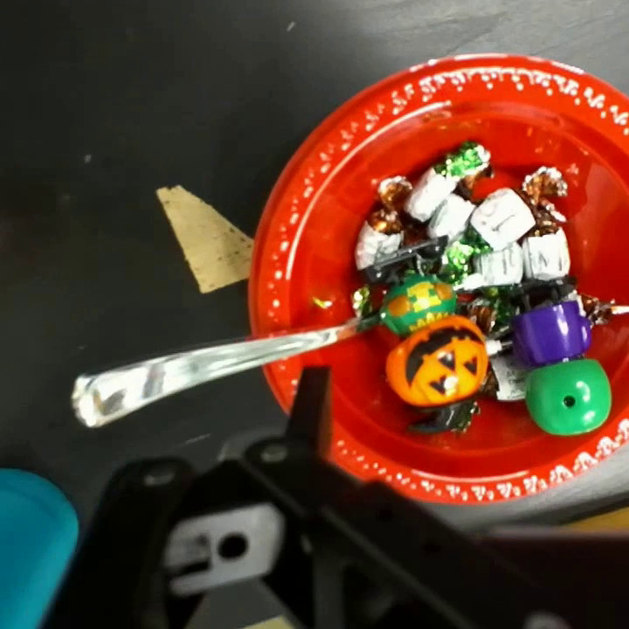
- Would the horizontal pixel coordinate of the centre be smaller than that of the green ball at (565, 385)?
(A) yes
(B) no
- A
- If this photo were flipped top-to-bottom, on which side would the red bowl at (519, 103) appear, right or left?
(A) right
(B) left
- A
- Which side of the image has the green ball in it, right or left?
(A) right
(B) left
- A
